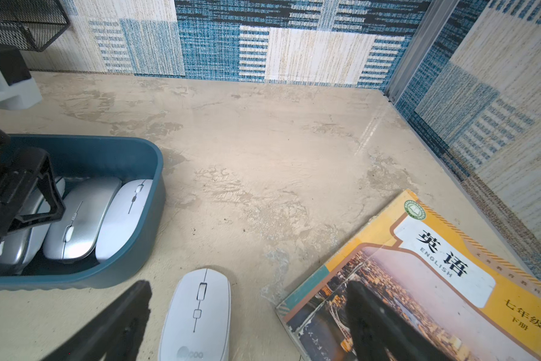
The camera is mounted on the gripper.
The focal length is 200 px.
Input: Along the approach direction, how far must the gripper still advance to reach the white mouse at (196,327)?
Output: About 4.0 centimetres
Input: How should I move, left or right, to get my gripper in line with the white mouse at (196,327)?
Output: Left
Input: how much distance between gripper fingers and the silver mouse at (71,234)
Output: About 23.2 centimetres
